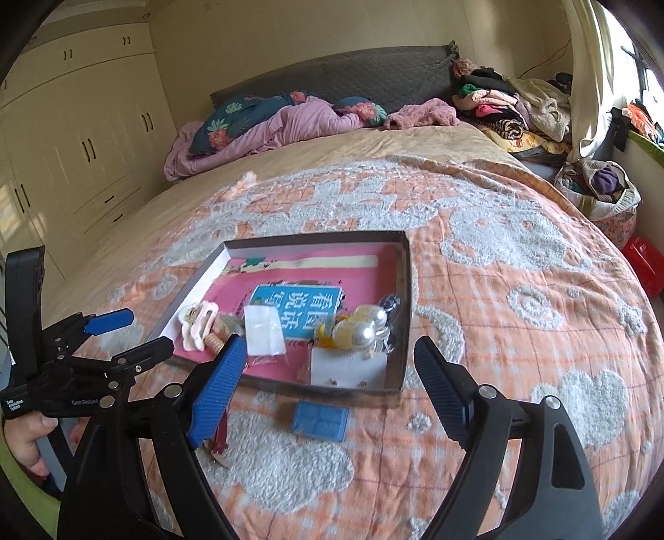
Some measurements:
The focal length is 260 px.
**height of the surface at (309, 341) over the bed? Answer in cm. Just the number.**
0.0

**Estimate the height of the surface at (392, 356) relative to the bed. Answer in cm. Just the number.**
2.4

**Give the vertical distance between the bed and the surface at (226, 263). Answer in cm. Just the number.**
0.0

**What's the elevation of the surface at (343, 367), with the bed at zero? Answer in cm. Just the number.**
2.6

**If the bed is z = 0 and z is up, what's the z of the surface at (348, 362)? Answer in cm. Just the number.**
2.9

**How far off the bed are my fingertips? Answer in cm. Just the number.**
10.6

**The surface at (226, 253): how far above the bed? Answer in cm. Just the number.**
1.7

